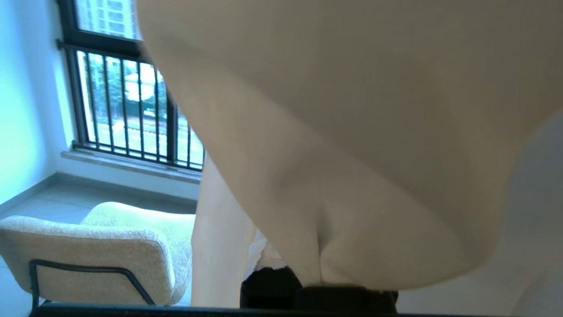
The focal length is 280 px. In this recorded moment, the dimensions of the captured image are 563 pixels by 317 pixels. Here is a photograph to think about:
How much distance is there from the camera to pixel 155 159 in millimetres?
2318

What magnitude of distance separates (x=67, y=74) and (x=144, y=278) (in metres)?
1.86

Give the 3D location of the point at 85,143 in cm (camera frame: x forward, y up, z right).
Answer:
(230.9, 14.0, -163.5)

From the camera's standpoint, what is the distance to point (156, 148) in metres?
2.28

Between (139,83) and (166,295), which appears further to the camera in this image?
(139,83)

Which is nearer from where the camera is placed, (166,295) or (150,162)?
(166,295)

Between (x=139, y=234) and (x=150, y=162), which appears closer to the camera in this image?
(x=139, y=234)

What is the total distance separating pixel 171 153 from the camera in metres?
2.27

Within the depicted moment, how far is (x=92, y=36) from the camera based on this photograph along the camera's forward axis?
1.93 meters

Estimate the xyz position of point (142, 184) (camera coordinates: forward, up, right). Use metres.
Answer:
(2.268, -0.195, -1.140)

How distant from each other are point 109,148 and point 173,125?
639 mm

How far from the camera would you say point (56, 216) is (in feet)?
6.43

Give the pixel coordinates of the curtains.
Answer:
[352,132]

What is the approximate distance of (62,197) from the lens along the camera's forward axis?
84.00 inches

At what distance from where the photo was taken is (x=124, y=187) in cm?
230.8

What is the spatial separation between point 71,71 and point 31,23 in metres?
0.34

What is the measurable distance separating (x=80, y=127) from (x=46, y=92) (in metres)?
0.33

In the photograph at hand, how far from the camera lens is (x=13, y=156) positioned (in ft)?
6.42
